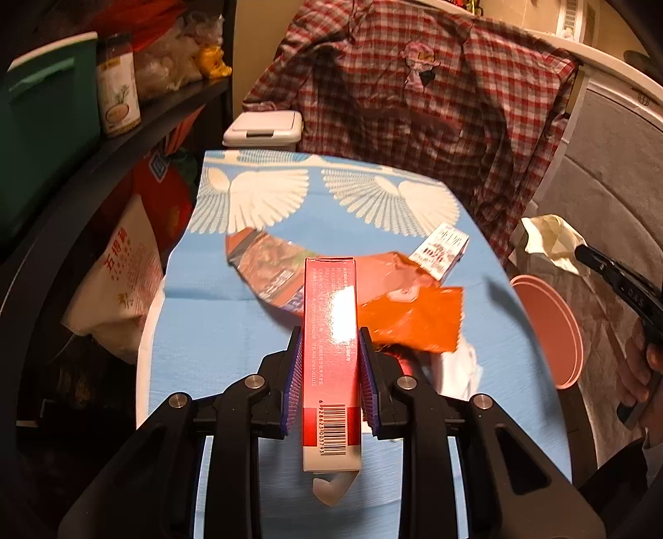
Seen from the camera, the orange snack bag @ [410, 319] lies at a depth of 212 mm.
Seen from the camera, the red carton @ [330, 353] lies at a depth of 107 mm.
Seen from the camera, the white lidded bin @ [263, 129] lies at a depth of 533 mm.
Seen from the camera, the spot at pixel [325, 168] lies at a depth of 432 mm.
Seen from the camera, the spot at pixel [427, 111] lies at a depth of 565 mm.
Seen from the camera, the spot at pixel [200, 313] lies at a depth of 241 mm.
